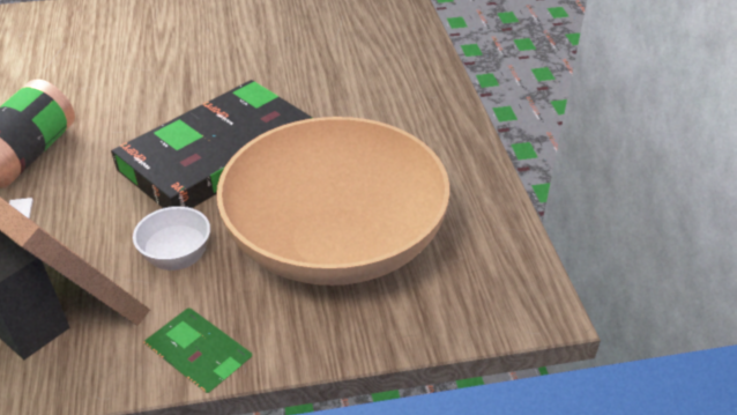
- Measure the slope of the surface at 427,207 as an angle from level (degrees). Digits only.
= 50
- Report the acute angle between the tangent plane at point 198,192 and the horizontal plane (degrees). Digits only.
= 90
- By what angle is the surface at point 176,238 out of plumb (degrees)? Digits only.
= 90
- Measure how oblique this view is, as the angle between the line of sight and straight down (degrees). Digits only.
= 48
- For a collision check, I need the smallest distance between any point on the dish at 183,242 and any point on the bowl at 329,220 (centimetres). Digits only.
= 2.7
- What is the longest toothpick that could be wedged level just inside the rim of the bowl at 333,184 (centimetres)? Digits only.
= 20.8
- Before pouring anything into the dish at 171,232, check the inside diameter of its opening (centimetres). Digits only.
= 6.9
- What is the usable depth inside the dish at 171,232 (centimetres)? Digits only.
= 1.8
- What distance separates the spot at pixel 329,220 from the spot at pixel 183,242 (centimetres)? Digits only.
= 14.8
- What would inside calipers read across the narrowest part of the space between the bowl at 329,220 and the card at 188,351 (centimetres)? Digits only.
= 6.8
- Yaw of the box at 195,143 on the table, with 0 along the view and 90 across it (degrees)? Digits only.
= 45
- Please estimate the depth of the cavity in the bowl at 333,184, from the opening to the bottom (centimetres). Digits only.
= 6.8
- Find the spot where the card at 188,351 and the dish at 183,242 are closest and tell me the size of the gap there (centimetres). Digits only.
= 4.8
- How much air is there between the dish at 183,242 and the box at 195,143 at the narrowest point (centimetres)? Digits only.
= 1.0
